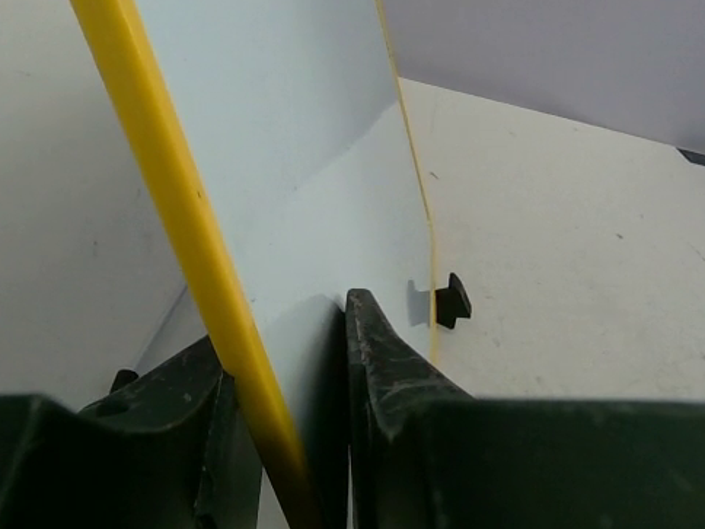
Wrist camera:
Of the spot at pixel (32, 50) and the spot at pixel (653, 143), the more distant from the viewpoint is the spot at pixel (653, 143).
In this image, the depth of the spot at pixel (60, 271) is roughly 30.4 centimeters.
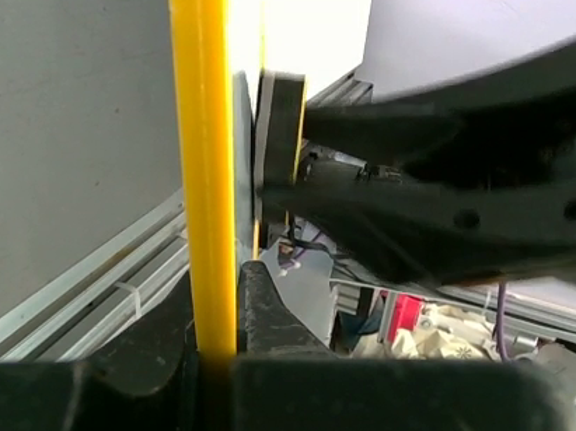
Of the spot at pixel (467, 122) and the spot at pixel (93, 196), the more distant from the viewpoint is the spot at pixel (93, 196).
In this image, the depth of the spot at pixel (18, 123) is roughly 21.1 centimeters.
